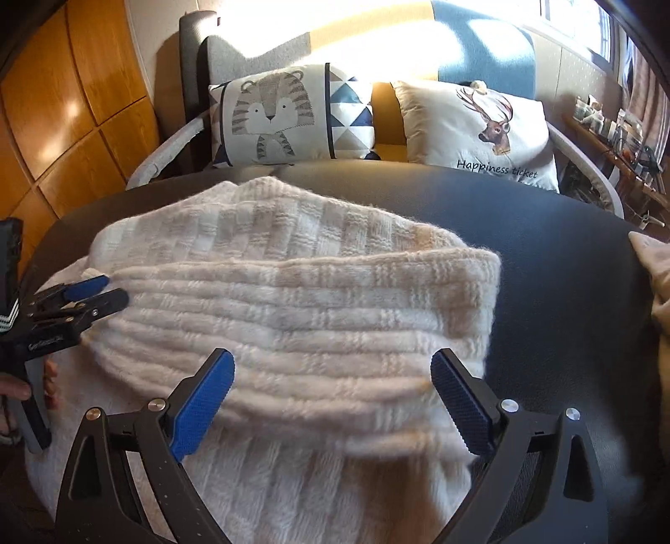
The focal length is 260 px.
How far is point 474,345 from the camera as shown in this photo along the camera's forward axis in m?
0.12

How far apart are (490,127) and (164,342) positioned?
0.76 meters

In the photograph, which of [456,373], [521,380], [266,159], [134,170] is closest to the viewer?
[456,373]

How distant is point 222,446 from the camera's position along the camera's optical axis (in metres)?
0.11

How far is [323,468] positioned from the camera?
0.10m

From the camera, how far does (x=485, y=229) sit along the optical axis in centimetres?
22.1

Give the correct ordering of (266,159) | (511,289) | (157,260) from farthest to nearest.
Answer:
(266,159) → (157,260) → (511,289)

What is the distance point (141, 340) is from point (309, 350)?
0.444 ft

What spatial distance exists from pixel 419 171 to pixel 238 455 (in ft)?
1.09

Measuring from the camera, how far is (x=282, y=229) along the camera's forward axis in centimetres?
20.5

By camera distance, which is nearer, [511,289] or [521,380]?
[521,380]

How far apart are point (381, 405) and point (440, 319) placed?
63 mm

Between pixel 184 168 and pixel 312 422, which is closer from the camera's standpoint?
pixel 312 422

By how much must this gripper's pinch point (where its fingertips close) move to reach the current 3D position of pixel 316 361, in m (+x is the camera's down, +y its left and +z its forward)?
(0.010, 0.009, 0.010)

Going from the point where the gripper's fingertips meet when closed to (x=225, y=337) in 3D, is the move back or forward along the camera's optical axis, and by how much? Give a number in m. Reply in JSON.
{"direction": "forward", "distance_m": 0.022}

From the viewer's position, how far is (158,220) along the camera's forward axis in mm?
245

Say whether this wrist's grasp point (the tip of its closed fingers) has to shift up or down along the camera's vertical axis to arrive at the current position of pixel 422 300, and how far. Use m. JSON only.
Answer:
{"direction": "up", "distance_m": 0.024}

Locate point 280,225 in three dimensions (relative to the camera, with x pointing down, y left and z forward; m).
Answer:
(-0.044, 0.041, 0.207)

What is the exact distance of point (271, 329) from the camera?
6.05 inches

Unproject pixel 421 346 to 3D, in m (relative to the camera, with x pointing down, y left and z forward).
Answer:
(0.037, -0.051, 0.134)

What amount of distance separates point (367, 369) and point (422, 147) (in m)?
0.60

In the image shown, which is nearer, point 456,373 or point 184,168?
point 456,373

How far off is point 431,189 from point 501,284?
0.451 ft

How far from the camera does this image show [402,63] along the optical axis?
0.53 m

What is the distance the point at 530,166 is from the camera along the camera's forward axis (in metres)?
0.50

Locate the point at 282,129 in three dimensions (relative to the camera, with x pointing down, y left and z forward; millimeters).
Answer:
(-408, 129, 609)

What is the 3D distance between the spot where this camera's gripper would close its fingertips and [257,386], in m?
0.05
